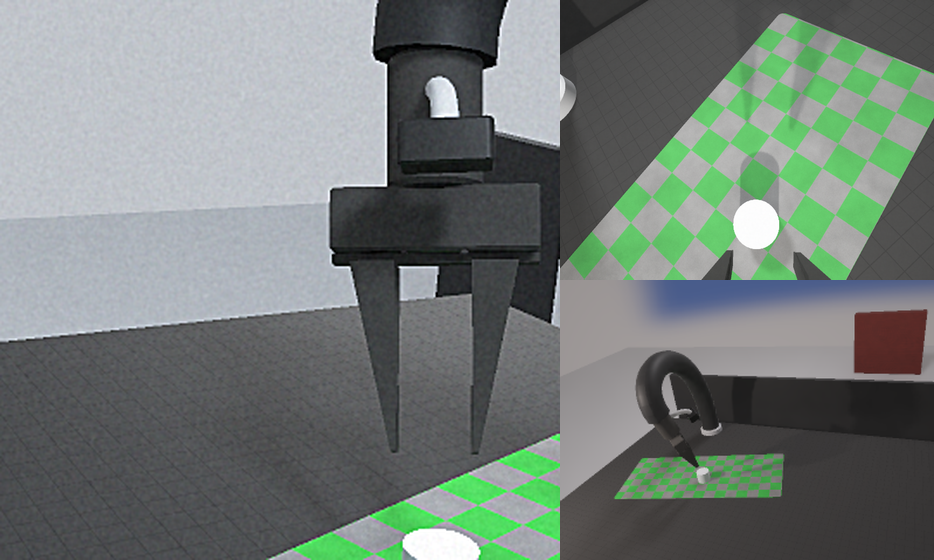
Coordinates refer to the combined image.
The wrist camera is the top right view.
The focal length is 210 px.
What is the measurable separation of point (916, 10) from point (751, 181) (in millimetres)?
333

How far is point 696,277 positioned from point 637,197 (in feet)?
0.369

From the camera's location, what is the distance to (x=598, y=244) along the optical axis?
240mm

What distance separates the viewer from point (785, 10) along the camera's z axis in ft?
1.084

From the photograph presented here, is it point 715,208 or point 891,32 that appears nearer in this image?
point 715,208

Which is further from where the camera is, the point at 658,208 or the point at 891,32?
the point at 891,32

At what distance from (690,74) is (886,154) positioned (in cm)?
27.2

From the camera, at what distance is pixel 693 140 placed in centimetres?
27.1

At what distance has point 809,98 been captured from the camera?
27.1 cm

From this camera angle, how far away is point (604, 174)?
271 millimetres

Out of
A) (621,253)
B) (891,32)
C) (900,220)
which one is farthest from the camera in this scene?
(891,32)

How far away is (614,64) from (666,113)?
13.6 centimetres

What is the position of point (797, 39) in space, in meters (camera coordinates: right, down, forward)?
(0.073, -0.144, 0.306)

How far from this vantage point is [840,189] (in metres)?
0.229

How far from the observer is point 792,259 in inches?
8.35

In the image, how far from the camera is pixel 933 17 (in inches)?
11.50

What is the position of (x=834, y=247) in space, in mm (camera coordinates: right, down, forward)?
(87, 106, 211)
